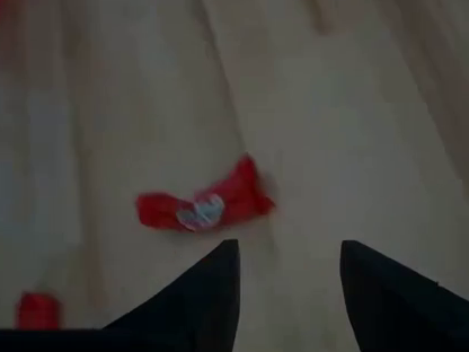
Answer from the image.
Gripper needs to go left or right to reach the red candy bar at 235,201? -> left
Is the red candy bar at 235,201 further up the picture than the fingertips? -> yes
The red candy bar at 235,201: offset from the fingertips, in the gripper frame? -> left 25 mm, then down 27 mm, then forward 111 mm
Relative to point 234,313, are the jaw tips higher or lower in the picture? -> higher
